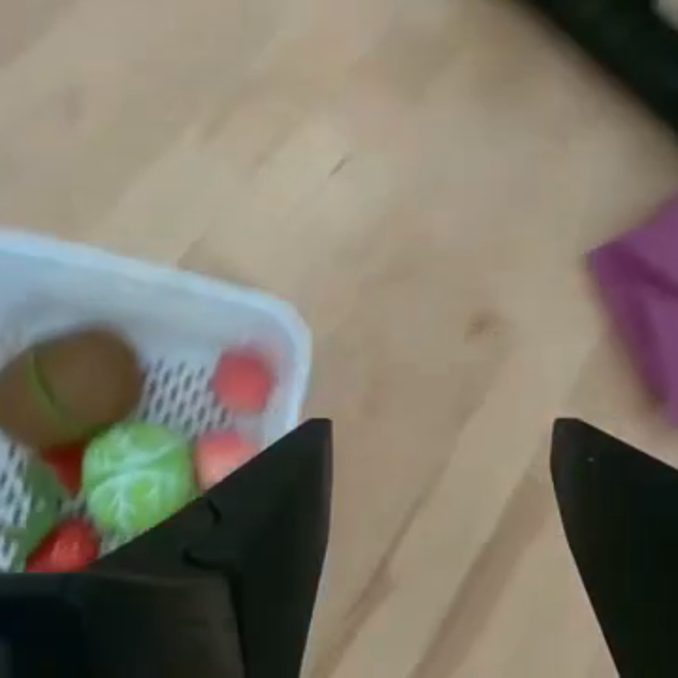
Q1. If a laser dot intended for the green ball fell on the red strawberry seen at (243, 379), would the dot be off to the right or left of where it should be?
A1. Right

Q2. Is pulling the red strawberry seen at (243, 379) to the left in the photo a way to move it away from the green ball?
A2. No

